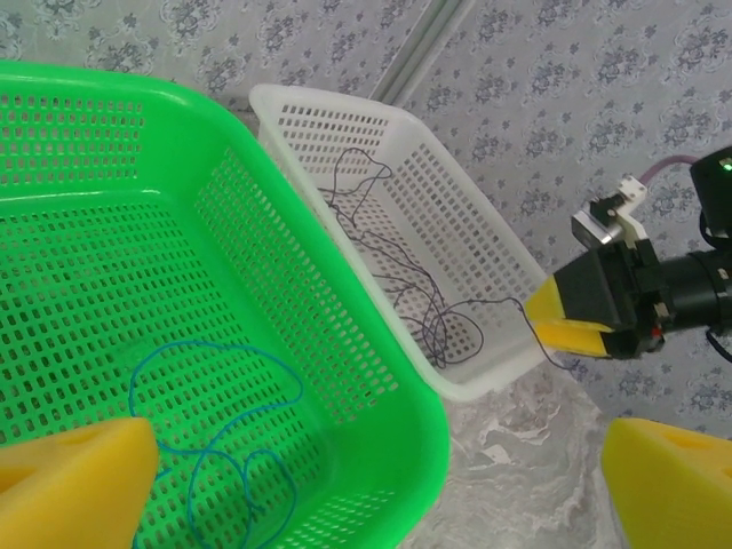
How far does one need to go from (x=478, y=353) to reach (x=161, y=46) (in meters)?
0.478

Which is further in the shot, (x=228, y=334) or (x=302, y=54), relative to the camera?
(x=302, y=54)

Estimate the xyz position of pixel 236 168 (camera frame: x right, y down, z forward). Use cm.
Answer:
(-11.4, -9.0, 37.7)

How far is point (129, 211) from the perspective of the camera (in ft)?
1.252

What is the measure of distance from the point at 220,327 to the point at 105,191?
153 millimetres

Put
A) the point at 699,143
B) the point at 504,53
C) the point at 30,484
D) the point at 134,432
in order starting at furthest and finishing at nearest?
the point at 504,53 > the point at 699,143 > the point at 134,432 > the point at 30,484

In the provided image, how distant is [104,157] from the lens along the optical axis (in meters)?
0.361

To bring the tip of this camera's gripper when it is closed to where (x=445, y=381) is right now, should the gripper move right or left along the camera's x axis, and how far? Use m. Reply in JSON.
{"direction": "right", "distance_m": 0.051}

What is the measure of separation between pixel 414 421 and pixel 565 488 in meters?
0.274

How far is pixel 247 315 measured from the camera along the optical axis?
0.379 m

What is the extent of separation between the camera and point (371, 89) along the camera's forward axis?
29.46 inches

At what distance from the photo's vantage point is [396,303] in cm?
49.5

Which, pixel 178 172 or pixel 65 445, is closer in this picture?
pixel 65 445

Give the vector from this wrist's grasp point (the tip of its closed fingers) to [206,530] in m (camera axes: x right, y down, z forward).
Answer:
(-0.102, 0.121, 0.179)

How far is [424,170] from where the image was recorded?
1.908 feet

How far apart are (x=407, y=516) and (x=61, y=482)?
21.6 cm

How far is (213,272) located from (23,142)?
0.526 feet

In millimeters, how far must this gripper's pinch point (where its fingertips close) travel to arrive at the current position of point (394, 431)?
235

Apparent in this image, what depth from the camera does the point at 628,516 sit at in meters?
0.083

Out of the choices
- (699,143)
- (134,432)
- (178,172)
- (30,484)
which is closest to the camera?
(30,484)

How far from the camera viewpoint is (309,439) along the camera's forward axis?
0.346m

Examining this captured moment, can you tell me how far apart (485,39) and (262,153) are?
0.457 m

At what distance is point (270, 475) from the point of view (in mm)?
313

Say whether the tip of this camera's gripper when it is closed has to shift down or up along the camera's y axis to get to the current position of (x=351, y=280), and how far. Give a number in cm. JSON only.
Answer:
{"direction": "up", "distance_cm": 3.1}

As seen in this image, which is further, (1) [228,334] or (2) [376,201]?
(2) [376,201]

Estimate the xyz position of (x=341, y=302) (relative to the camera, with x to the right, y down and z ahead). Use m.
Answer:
(-0.023, 0.020, 0.336)

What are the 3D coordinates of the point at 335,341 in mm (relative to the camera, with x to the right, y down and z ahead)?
(-27, 50, 343)
